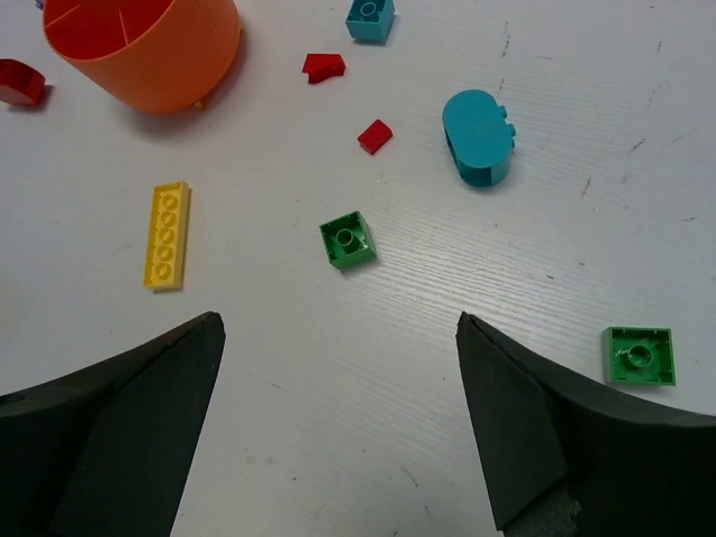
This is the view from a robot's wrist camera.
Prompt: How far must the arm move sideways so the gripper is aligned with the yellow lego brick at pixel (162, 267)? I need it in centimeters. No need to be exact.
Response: 16 cm left

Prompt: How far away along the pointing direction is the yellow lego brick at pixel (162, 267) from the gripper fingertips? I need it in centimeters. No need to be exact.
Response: 16 cm

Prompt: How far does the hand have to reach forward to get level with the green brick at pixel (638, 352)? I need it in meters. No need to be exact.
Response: 0.05 m

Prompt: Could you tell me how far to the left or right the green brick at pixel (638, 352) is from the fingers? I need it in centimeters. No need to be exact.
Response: 17 cm right

